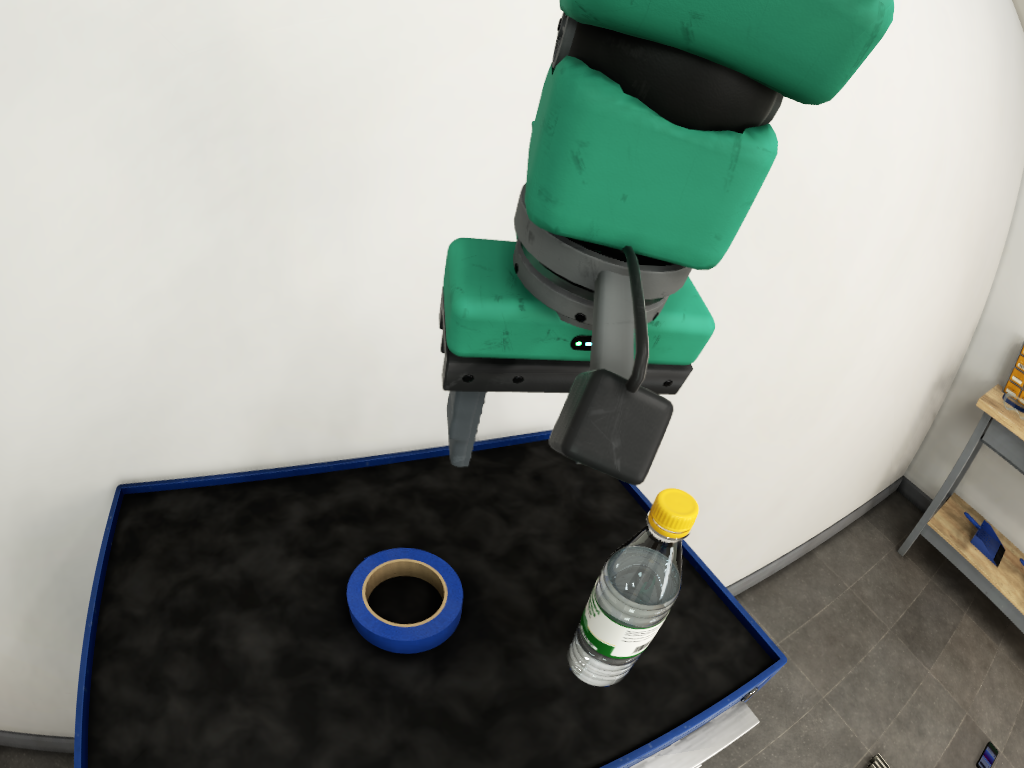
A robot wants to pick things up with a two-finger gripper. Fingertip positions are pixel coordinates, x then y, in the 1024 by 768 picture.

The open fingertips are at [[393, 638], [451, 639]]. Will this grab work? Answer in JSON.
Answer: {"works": false, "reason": "finger_hits_object"}

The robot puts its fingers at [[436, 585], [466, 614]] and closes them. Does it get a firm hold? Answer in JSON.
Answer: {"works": false, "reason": "finger_hits_object"}

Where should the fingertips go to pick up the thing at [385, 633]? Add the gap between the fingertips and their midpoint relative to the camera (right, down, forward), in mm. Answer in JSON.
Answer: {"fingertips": [[338, 602], [380, 603]], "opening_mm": 42, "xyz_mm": [-149, 214, 426]}

